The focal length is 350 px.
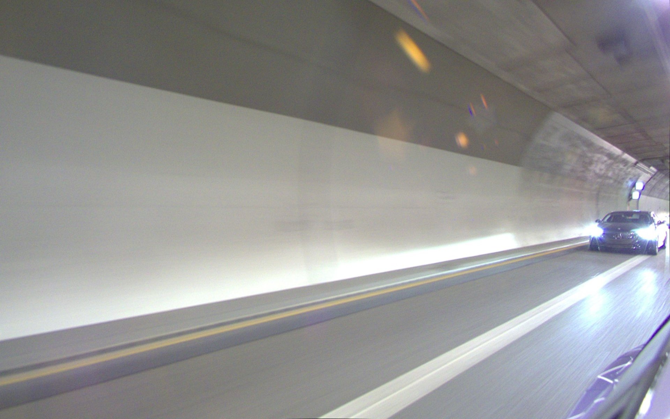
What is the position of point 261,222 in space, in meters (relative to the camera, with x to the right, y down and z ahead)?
(-1.18, 0.28, 5.96)

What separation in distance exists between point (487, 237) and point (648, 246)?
5.67 meters

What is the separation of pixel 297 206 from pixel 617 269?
8.26m

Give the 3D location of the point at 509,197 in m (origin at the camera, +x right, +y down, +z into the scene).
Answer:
(6.59, -0.28, 12.77)

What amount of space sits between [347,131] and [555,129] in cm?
1060

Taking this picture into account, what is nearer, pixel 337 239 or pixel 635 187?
pixel 337 239

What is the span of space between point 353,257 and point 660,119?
1616 centimetres

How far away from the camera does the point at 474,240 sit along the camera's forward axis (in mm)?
10654

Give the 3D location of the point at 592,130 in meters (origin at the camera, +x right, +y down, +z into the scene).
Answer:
(11.76, -3.23, 15.57)

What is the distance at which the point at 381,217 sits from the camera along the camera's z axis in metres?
8.01

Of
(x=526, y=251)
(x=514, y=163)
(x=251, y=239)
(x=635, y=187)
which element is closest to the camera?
(x=251, y=239)

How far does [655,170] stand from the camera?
2992cm

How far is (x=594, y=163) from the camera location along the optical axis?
744 inches

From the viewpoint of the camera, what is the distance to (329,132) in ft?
22.6

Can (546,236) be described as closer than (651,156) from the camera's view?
Yes

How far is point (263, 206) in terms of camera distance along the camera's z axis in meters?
6.02

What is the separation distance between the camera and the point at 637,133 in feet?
56.0

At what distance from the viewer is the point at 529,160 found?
13.3m

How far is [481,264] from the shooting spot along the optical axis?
29.4 feet

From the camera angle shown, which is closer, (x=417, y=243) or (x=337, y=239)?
(x=337, y=239)

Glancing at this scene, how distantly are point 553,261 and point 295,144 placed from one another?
8255 millimetres

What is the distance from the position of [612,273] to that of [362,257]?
6.00 m

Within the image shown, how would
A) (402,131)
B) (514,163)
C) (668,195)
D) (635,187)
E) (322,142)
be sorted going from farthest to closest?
(668,195) → (635,187) → (514,163) → (402,131) → (322,142)
